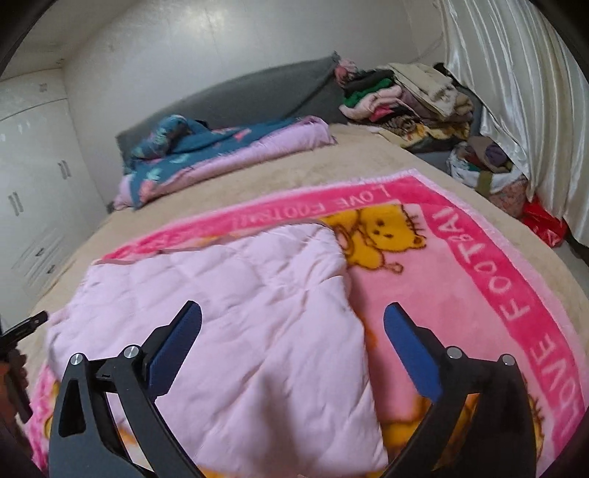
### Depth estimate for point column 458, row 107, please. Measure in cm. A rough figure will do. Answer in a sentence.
In this image, the depth of point column 458, row 107 is roughly 98 cm.

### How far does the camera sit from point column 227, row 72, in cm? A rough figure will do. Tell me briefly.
Point column 227, row 72 sits 153 cm from the camera.

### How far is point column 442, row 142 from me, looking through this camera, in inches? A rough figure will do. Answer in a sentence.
The estimated depth of point column 442, row 142 from the camera is 45 in.

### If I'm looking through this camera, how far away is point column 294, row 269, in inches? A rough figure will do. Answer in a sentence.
The range from the camera to point column 294, row 269 is 9 in.

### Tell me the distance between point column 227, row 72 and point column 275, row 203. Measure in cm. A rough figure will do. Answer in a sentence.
Going straight from point column 227, row 72 to point column 275, row 203 covers 178 cm.

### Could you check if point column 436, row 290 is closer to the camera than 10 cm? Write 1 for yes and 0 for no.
0

